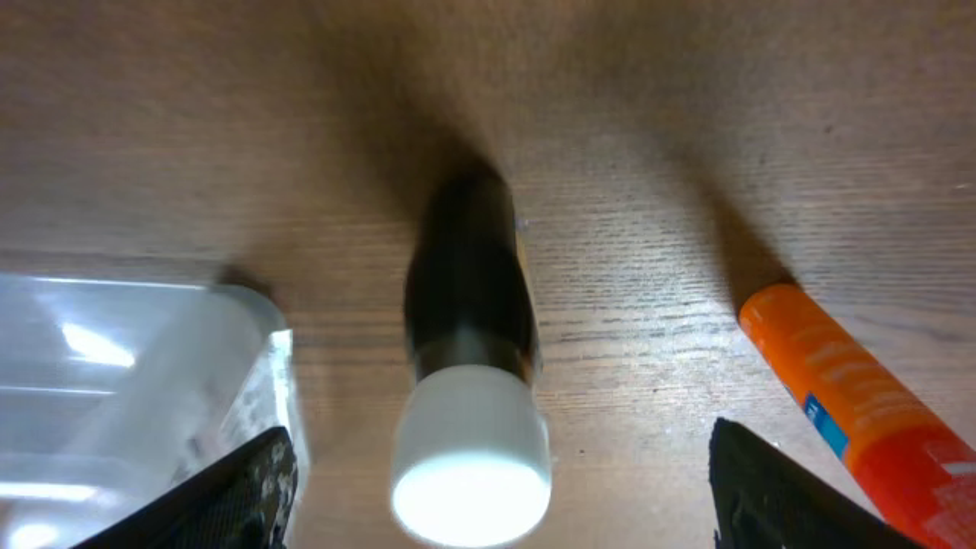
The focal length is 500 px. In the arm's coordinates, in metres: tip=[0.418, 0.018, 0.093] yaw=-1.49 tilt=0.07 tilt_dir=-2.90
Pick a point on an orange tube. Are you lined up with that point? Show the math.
Orange tube: pixel (909, 462)
Going straight down, the gripper lands at: (482, 454)
Error right in the picture ≈ 0.110 m
Error up in the picture ≈ -0.028 m
Picture right, in the arm's axes = (cos(yaw), sin(yaw)) = (cos(-1.49), sin(-1.49)) = (0.081, -0.997)
Picture up, in the arm's axes = (-sin(yaw), cos(yaw)) = (0.997, 0.081)
Move = error right × picture right + error up × picture up = 0.110 × (0.081, -0.997) + (-0.028) × (0.997, 0.081) = (-0.019, -0.112) m
Target = tip + move = (0.418, 0.018) + (-0.019, -0.112) = (0.399, -0.094) m
Distance to move = √((-0.019)² + (-0.112)²) = 0.114 m
Lined up (within 0.02 m)? 0.114 ≥ 0.02, so no
